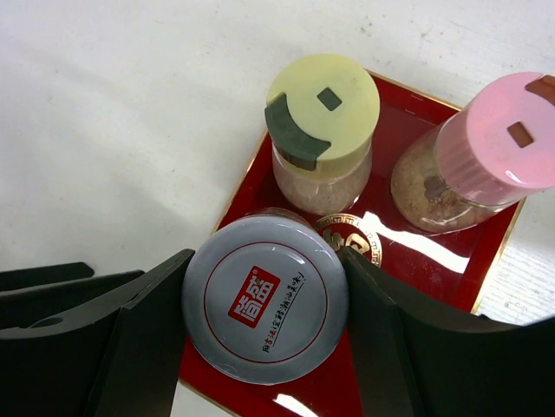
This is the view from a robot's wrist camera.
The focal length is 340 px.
how much farther is the white table seen at 130,112 compared to the yellow-green-capped bottle seen at 323,112
Measure in millimeters. No need to be exact. Just the number.
133
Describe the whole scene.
A shiny red tray with gold trim sits on a white surface. Two clear containers, one with a pale yellow lid and one with a pink lid, stand on it. Nearer the camera, black gripper fingers are on either side of a container with a silver-grey lid that has red and black printing.
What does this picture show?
Seen from above, a black gripper is around a silver-lidded container over a red tray that holds two other lidded containers.
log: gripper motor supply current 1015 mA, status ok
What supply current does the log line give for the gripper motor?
1015 mA
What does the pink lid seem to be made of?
Plastic
